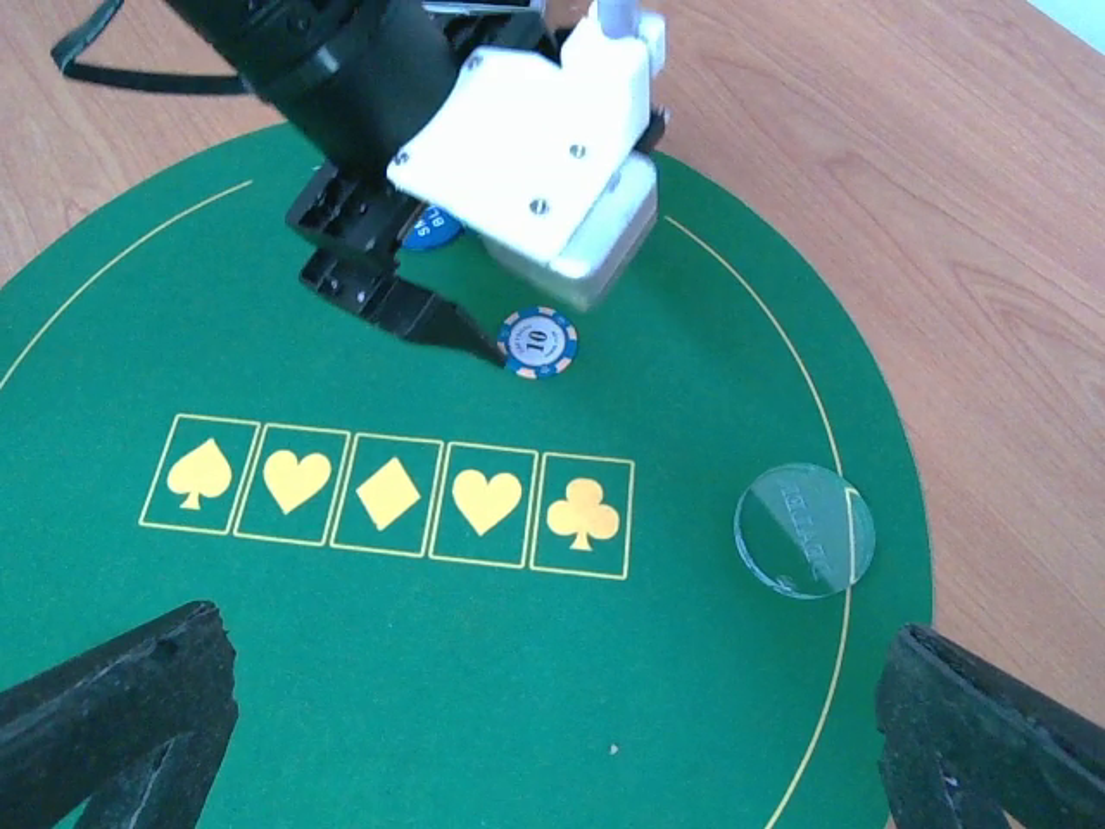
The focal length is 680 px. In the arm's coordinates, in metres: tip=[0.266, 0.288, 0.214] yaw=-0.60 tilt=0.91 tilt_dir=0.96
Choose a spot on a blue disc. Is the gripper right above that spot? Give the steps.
Blue disc: at (539, 337)
Where the gripper would land: (555, 692)
Gap right in the image ≈ -0.008 m
Gap up in the image ≈ 0.165 m
Image right, in the arm's axes = (cos(yaw), sin(yaw)) = (cos(-0.60), sin(-0.60)) = (0.825, -0.565)
Image up, in the arm's axes = (-sin(yaw), cos(yaw)) = (0.565, 0.825)
Move = gap right · image right + gap up · image up = -0.008 · (0.825, -0.565) + 0.165 · (0.565, 0.825) = (0.087, 0.141) m
Target = tip + move = (0.266, 0.288) + (0.087, 0.141) = (0.353, 0.429) m
Distance to move = √(0.087² + 0.141²) = 0.166 m
Lined up (within 0.02 m)? 0.166 ≥ 0.02, so no
